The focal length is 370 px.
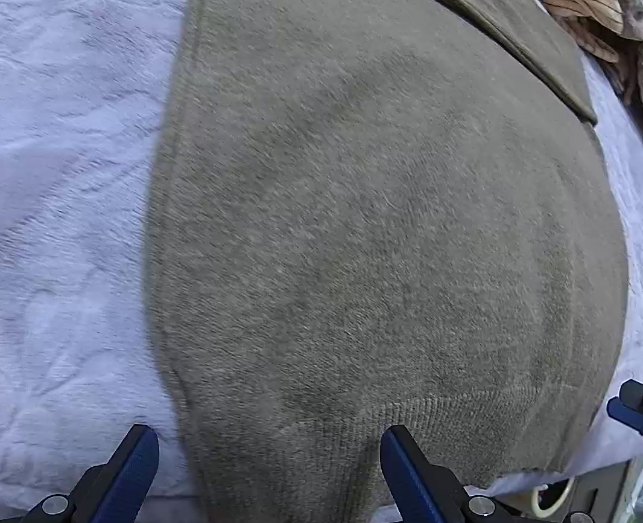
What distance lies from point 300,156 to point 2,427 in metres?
0.167

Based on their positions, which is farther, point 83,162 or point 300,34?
point 300,34

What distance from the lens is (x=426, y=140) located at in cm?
19.2

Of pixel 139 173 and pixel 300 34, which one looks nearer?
pixel 139 173

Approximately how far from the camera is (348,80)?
18.4cm

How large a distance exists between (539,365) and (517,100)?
0.727 ft

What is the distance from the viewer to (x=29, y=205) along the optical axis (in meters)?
0.114

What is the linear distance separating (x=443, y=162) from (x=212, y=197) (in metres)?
0.125

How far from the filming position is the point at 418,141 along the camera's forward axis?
0.190m

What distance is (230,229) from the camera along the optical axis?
13.7 centimetres

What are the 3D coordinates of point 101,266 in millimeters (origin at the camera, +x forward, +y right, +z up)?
(122, -81, 1)

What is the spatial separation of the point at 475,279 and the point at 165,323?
139 mm

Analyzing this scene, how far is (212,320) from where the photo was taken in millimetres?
124

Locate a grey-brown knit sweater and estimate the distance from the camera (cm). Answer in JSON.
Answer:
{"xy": [386, 234], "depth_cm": 16.1}

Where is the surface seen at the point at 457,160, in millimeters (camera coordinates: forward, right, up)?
(198, 78, 60)

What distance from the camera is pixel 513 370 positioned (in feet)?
0.536

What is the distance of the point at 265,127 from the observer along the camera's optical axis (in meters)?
0.156

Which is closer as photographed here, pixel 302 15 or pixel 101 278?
pixel 101 278
